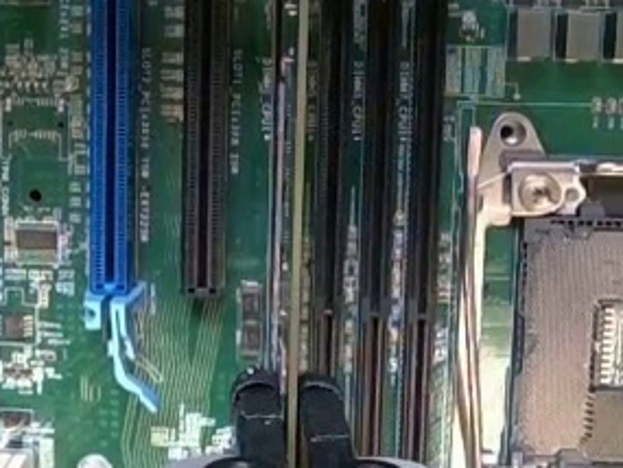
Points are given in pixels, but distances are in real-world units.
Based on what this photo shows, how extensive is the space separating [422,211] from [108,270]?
7.2 cm

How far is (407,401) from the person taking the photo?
0.667ft

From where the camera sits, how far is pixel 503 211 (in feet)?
0.65

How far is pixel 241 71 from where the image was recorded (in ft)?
0.62

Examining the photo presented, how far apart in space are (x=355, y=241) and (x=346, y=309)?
0.02 meters

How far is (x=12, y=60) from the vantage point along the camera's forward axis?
0.19 metres

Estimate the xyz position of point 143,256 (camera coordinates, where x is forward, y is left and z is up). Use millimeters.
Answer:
(198, 39, -5)

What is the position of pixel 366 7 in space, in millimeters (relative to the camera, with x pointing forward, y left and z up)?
(187, -12, 50)

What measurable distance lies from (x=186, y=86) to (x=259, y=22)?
0.02 metres

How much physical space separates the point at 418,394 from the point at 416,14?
0.280 feet

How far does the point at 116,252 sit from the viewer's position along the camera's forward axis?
0.625ft

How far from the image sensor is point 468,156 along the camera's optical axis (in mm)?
195

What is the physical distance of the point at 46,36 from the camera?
0.19 metres

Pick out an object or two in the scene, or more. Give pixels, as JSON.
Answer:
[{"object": "ram", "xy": [298, 165]}]

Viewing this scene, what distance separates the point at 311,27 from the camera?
0.19 metres
